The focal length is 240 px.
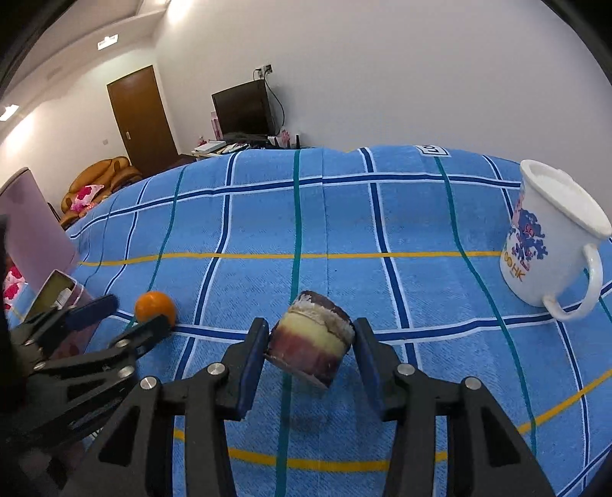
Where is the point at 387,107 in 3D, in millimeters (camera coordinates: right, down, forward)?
(389, -778, 936)

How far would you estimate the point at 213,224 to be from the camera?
0.235 m

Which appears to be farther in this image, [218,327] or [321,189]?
[321,189]

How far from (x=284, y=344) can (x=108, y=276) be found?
284 mm

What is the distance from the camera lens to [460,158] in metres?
0.200

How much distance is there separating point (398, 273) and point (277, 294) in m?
0.096

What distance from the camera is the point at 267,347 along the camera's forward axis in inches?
3.92

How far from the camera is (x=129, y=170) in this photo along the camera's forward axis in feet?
7.920

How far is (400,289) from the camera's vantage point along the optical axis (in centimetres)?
16.5

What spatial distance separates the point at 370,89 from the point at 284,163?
1094 millimetres

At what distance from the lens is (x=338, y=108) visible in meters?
1.125

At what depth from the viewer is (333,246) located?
0.681 feet

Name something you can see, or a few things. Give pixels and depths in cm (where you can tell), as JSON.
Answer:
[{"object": "purple-and-cream cut fruit", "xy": [310, 350], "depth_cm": 9.3}, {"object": "white mug", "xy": [551, 245]}]

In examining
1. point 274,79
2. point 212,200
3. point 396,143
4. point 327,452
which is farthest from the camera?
point 274,79

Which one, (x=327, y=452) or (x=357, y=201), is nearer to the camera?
(x=327, y=452)

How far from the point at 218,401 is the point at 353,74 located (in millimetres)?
1365

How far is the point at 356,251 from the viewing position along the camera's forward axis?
20.0cm

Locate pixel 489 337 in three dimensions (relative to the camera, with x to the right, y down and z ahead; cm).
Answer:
(12.0, 4.9, 11.6)
